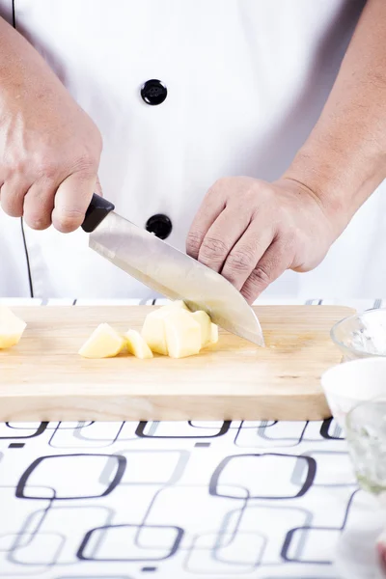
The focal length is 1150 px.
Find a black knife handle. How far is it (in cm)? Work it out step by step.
Position in the image: (96, 212)
Opposite edges: (86, 233), (105, 199)
Span in pixels = √((105 − 86)² + (233 − 199)²) = 39 px
True span ≈ 3.0 cm
Depth = focal length × true span / span in pixels = 1150 × 3.0 / 39 = 88.5 cm
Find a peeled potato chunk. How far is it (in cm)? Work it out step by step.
Position in the image: (158, 327)
Opposite edges: (150, 347), (172, 302)
Span in pixels = √((172 − 150)² + (347 − 302)²) = 50 px
True span ≈ 3.8 cm
Depth = focal length × true span / span in pixels = 1150 × 3.8 / 50 = 87.4 cm
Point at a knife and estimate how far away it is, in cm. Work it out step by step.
Position in the image: (169, 269)
Opposite edges: (86, 215), (263, 341)
Span in pixels = √((263 − 86)² + (341 − 215)²) = 217 px
True span ≈ 17.0 cm
Depth = focal length × true span / span in pixels = 1150 × 17.0 / 217 = 90.1 cm
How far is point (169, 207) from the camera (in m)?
1.03
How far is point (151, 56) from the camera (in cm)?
98.2
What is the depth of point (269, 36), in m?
0.99
